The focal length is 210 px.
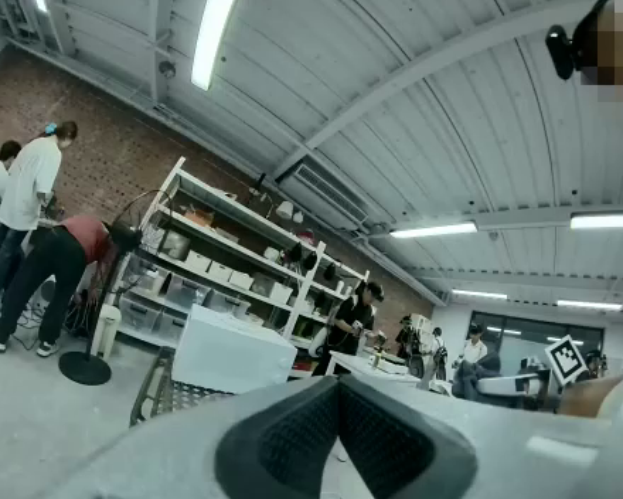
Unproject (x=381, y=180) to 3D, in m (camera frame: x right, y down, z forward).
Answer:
(0.893, -0.913, 2.649)

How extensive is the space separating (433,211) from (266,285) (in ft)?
8.096

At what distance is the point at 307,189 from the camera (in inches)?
116.06

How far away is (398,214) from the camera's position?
125.49 inches

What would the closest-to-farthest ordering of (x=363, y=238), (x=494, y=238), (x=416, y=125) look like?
(x=416, y=125) < (x=494, y=238) < (x=363, y=238)

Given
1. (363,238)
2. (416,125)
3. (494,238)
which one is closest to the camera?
(416,125)

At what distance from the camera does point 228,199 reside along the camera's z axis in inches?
93.30

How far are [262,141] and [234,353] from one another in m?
2.850

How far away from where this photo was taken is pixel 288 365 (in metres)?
0.847

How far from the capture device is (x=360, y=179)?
281.2cm

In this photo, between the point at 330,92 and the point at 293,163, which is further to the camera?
the point at 293,163

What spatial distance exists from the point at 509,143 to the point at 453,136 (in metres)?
0.501

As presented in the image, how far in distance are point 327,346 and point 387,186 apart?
2.174m

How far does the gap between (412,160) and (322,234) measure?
199.8 centimetres

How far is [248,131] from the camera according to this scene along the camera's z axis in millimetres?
2753

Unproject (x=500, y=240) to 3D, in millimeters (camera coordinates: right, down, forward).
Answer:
(2764, -205, 2452)

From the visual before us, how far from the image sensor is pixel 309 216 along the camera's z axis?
3574mm

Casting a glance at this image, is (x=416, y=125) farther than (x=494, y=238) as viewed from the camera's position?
No

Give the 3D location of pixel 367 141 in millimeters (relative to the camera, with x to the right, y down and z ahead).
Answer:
(577, -1187, 2160)

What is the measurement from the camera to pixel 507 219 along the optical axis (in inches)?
72.61

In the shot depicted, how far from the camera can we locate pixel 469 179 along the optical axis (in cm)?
191.5

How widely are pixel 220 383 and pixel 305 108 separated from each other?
242.5 cm
